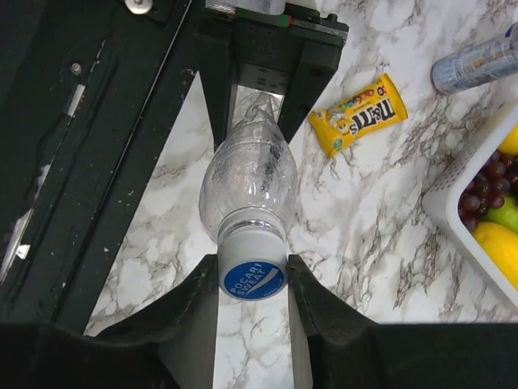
Question: Is the yellow candy packet at a distance of less than 200 mm from the tips of the gripper fingers? True or false?
Answer: false

Question: Camera distance of the bottle located at (x=247, y=194), in millimeters?
Answer: 179 mm

Question: Relative to the gripper, how far over to the left or right is the bottle located at (x=247, y=194), in millimeters?
Answer: left: 5 mm

